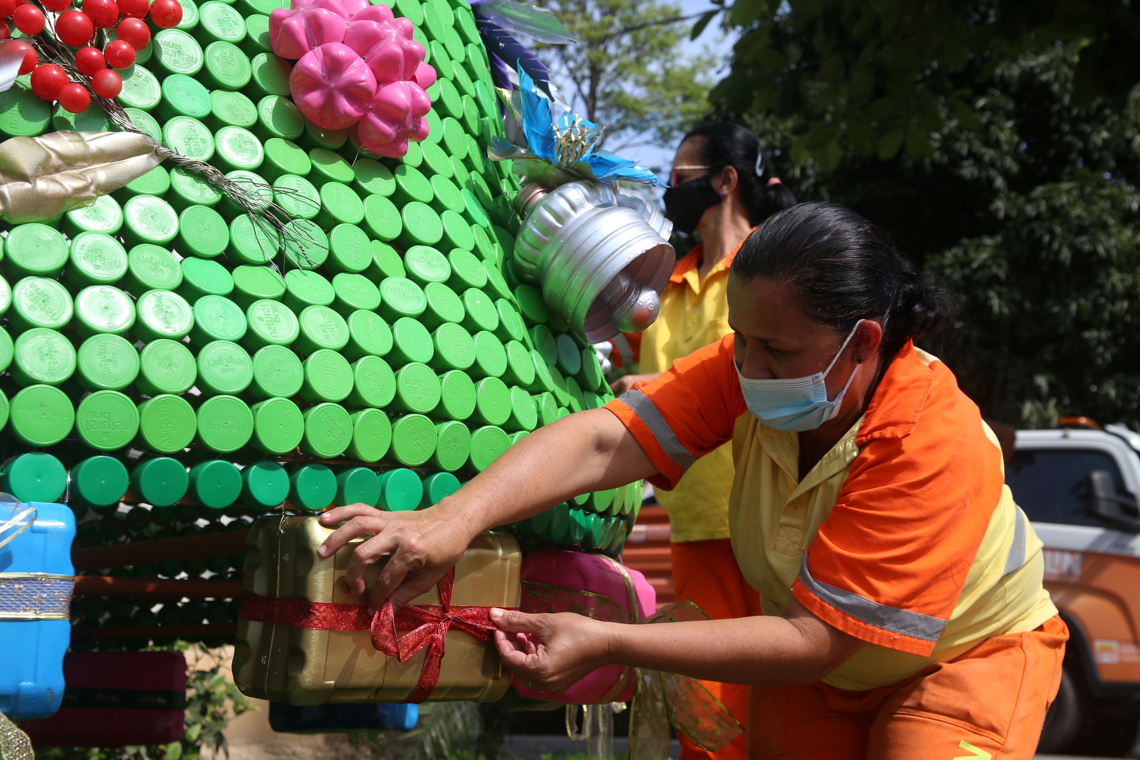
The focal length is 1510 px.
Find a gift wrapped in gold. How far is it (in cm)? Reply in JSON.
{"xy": [357, 644], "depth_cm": 163.4}
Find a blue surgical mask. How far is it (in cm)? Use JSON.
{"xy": [795, 398], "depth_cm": 175.4}
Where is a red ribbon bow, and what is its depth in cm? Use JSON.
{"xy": [384, 624], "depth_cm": 163.2}
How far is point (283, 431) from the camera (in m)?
1.645
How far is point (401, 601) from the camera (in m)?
1.650
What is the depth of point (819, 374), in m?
1.737
